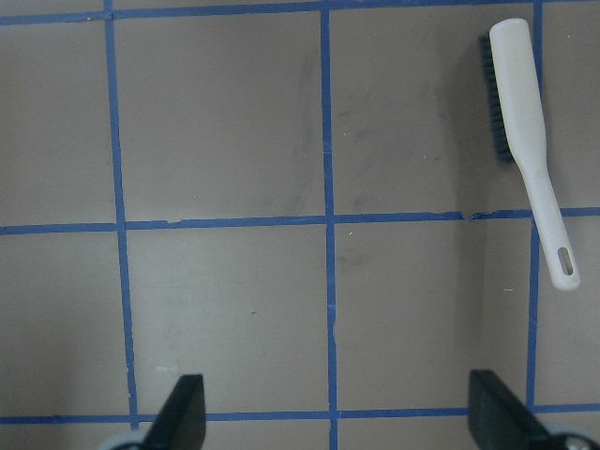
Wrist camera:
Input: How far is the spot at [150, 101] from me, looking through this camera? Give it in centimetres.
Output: 49.6 centimetres.
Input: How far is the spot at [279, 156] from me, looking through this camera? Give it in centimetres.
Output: 50.0 centimetres.
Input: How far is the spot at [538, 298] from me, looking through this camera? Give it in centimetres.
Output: 51.4 centimetres.
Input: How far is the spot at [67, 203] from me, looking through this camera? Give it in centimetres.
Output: 50.8 centimetres.
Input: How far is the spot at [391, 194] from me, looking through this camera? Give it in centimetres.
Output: 50.4 centimetres.
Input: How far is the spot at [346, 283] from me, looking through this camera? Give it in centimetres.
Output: 51.5 centimetres.
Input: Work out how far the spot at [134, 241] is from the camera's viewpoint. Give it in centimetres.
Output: 51.2 centimetres.
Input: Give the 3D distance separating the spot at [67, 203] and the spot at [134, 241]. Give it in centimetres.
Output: 8.9 centimetres.
